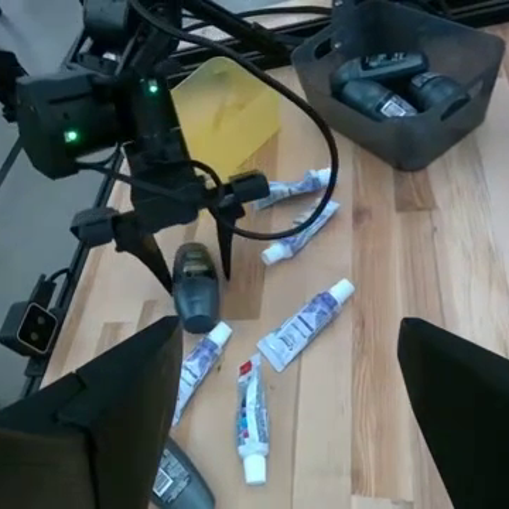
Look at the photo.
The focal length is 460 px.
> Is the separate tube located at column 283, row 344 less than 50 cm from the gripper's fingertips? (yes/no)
Yes
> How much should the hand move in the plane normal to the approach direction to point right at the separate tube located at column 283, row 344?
Right by 2.1 cm, down by 16.4 cm
